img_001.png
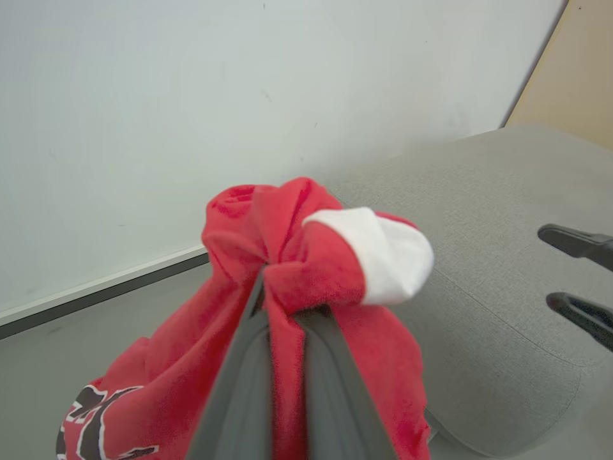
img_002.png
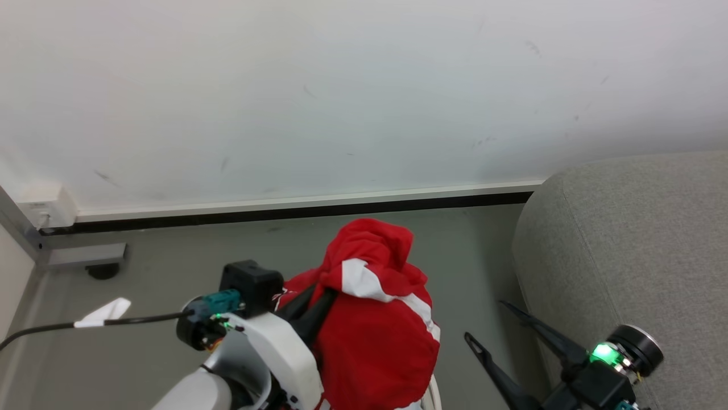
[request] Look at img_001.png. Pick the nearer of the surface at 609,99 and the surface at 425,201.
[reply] the surface at 425,201
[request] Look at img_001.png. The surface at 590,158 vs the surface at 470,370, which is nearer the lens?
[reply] the surface at 470,370
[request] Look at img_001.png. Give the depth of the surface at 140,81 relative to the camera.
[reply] ~52.8 centimeters
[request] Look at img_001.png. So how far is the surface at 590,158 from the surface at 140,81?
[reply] ~111.9 centimeters
